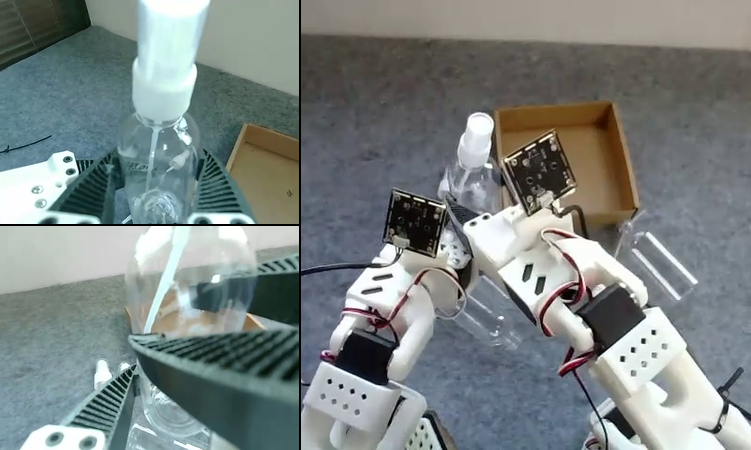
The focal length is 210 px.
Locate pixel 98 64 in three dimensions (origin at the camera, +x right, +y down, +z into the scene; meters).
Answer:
(-0.148, -0.124, 0.545)

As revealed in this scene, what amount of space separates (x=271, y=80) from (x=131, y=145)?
1.348ft

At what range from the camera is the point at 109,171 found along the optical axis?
10.6 centimetres

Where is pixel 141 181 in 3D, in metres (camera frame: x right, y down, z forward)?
(-0.007, 0.037, 0.111)

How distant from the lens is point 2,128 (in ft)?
1.33

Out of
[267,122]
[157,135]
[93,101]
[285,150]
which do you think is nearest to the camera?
[157,135]

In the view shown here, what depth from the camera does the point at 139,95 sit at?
0.273 feet

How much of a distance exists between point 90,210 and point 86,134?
1.031 feet

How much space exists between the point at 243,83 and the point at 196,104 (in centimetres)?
11.5

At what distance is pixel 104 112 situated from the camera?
0.42 meters

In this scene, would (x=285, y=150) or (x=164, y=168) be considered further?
(x=285, y=150)

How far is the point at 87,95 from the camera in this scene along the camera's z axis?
0.46m

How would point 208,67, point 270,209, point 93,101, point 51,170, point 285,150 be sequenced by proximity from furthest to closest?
point 208,67 → point 93,101 → point 285,150 → point 270,209 → point 51,170

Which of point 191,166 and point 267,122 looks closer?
point 191,166

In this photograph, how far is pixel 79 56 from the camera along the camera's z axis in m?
0.58

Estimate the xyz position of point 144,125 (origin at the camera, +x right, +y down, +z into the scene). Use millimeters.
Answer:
(-5, 6, 95)

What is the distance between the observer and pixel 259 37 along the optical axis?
0.40 m

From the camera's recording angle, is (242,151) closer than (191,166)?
No

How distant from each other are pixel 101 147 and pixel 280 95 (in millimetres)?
347

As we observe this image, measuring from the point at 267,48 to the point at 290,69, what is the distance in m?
0.06

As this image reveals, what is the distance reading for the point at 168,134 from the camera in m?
0.10

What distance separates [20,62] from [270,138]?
0.63m

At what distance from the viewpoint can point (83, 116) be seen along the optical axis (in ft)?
1.36
